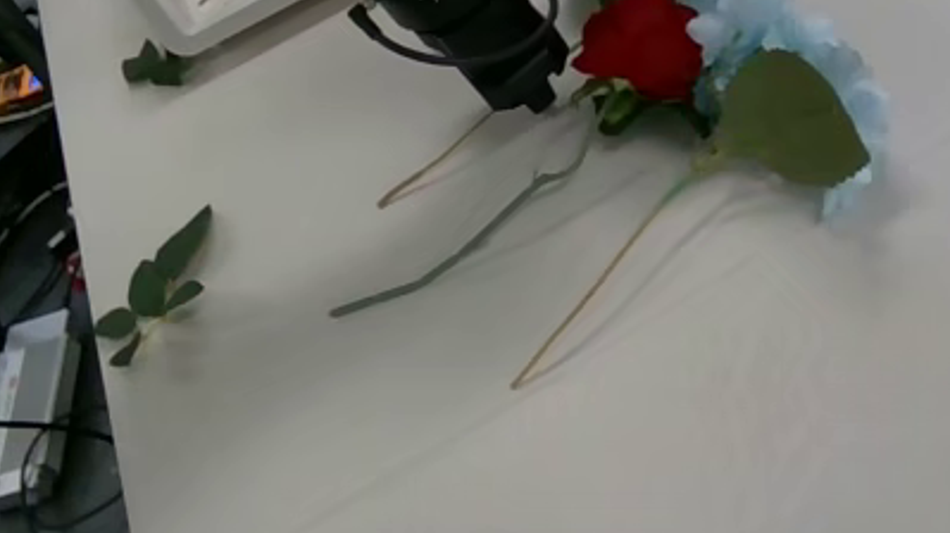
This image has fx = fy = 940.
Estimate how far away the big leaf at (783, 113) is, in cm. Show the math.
Physical size ≈ 8.6 cm
Edges: (728, 90), (866, 149)
Size in the image = √((866 − 728)² + (149 − 90)²) = 150 px
Distance from the camera = focal length × physical size / size in the image = 940 × 8.6 / 150 = 53.9 cm
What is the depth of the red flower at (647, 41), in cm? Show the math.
Physical size ≈ 7.9 cm
Edges: (589, 21), (701, 61)
Size in the image = √((701 − 589)² + (61 − 21)²) = 119 px
Distance from the camera = focal length × physical size / size in the image = 940 × 7.9 / 119 = 62.4 cm
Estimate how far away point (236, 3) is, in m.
0.837
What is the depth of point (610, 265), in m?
0.584
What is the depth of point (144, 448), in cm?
60.2
